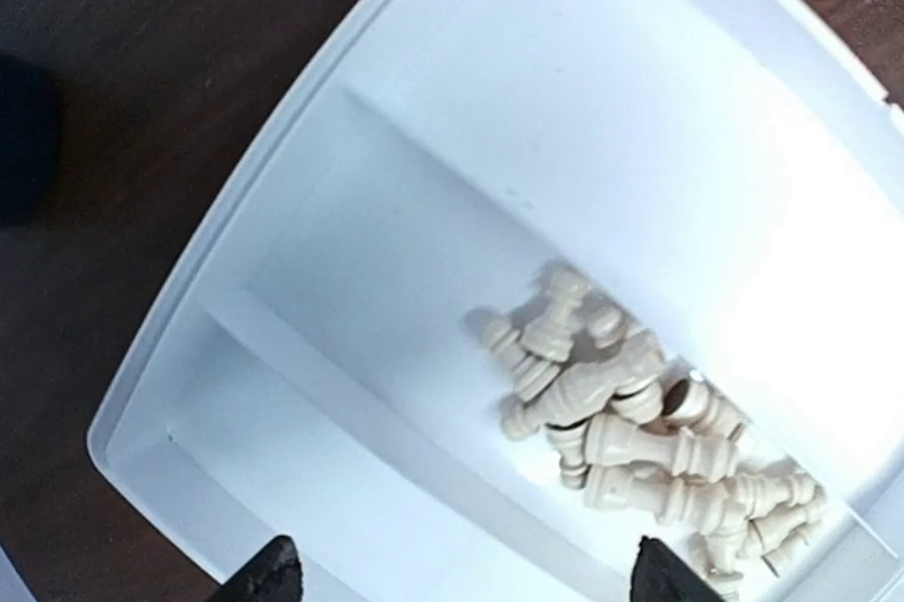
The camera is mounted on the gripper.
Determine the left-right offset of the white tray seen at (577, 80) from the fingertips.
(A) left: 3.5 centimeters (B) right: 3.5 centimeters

(B)

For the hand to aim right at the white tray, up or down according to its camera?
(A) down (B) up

(B)

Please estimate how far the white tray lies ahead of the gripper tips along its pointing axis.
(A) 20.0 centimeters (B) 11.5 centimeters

(B)

